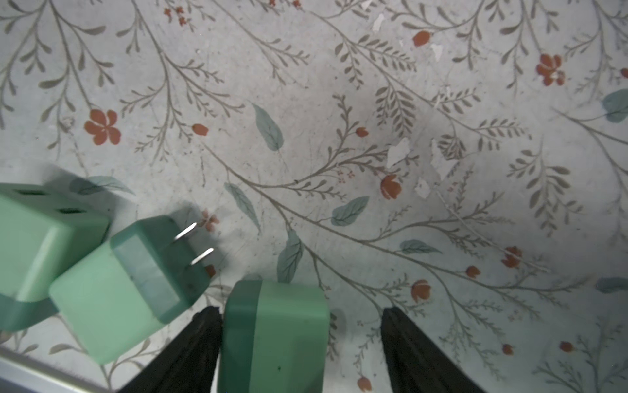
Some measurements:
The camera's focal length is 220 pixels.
<question>Is the pronged plug located at (118,289) within a radius of 18 cm around the gripper fingertips?</question>
<answer>yes</answer>
